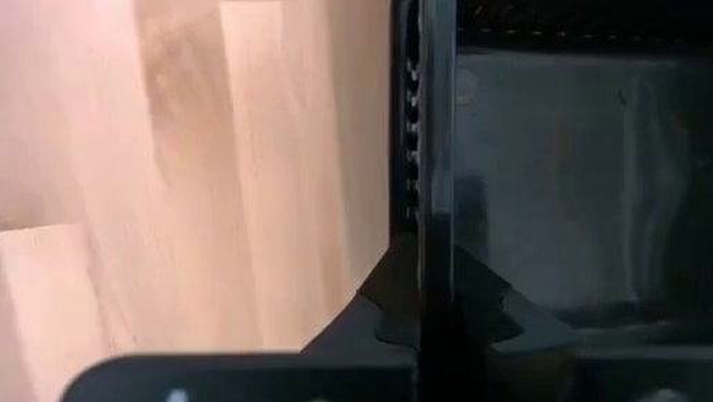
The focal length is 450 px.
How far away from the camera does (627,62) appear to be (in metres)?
0.212

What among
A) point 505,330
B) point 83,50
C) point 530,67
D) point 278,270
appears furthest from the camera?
point 278,270

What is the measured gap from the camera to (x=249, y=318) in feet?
1.030

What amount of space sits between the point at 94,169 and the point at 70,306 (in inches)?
3.45

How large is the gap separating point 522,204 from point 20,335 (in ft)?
0.997

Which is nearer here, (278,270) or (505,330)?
(505,330)

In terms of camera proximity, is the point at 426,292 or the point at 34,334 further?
the point at 34,334

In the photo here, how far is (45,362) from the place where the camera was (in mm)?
292

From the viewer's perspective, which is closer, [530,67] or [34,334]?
[530,67]

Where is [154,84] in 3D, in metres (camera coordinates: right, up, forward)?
(-0.120, 0.069, 0.270)

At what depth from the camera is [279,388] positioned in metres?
0.035

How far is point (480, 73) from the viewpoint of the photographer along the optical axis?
7.82 inches

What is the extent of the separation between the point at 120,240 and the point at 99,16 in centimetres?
13.2

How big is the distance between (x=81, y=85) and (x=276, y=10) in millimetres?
121

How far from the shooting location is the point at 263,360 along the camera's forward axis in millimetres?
35

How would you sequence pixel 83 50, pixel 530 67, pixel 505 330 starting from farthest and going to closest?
1. pixel 83 50
2. pixel 530 67
3. pixel 505 330

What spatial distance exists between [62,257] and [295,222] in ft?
0.462

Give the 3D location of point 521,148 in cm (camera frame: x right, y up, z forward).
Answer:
(7.8, 2.5, 20.8)

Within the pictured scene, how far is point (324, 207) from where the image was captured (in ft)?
1.011

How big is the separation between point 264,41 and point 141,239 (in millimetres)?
145

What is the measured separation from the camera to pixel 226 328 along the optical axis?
312 mm

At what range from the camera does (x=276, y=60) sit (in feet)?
0.923

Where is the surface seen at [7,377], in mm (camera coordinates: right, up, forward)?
(-214, -108, 289)
